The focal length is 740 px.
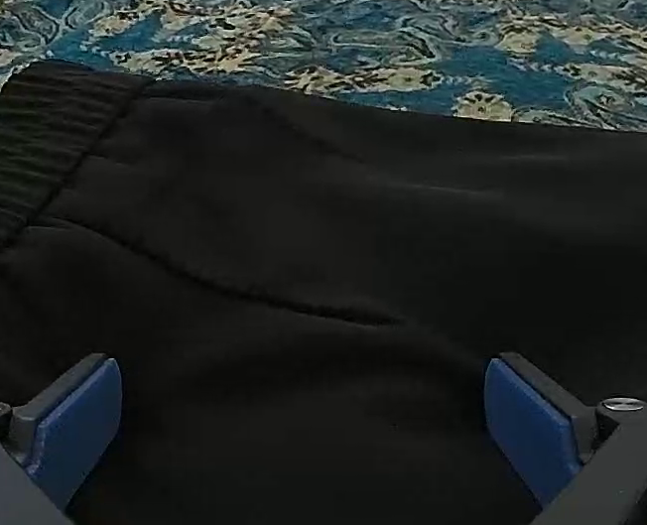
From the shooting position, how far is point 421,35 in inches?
14.53

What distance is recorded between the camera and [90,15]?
42.6 cm

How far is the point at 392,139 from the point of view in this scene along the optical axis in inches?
8.93

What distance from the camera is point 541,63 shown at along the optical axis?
33.8 centimetres

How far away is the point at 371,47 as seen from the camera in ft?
1.18

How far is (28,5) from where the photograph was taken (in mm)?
450

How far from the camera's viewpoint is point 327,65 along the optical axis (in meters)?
0.34

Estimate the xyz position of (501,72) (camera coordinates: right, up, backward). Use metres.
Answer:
(0.082, 0.086, -0.326)

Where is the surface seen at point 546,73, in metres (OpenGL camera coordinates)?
(0.104, 0.086, -0.326)

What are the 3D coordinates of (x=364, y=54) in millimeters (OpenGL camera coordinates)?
(20, 102, -354)

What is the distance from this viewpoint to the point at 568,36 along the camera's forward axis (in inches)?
14.96

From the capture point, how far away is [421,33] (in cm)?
37.2
